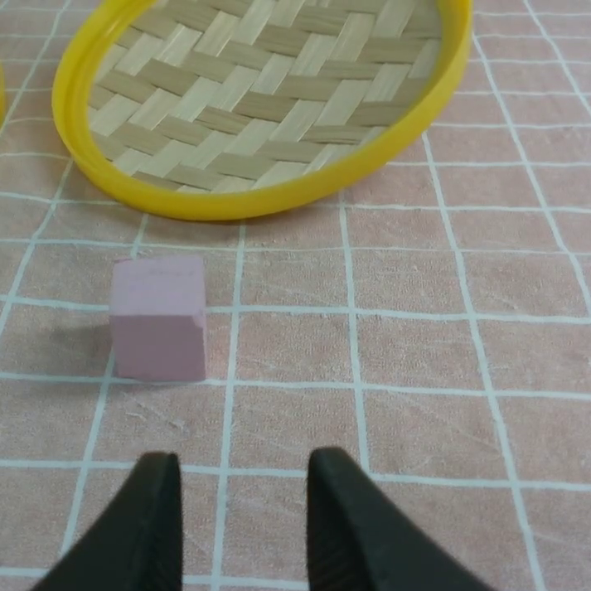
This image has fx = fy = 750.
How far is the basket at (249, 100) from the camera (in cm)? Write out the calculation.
Actual size: about 21.0 cm
Edges: (53, 110), (441, 110)
Size in the image = 441 - 53 = 388 px
Distance = focal length * actual size / size in the image = 750 * 21.0 / 388 = 40.6 cm
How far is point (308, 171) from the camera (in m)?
0.370
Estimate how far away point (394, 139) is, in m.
0.353
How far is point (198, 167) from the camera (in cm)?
39.9
